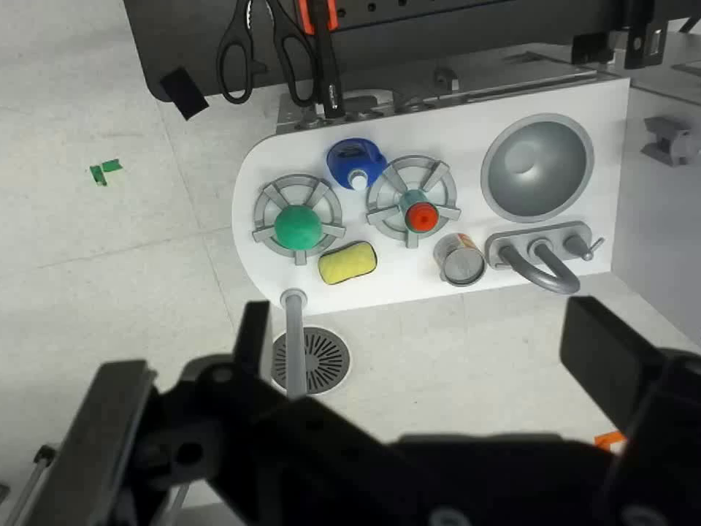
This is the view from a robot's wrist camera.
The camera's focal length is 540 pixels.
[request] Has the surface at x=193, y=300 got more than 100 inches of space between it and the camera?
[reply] No
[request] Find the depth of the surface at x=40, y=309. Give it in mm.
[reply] 1452 millimetres
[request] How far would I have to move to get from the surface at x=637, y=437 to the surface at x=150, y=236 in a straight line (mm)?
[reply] 1417 millimetres
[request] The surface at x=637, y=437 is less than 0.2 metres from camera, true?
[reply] Yes
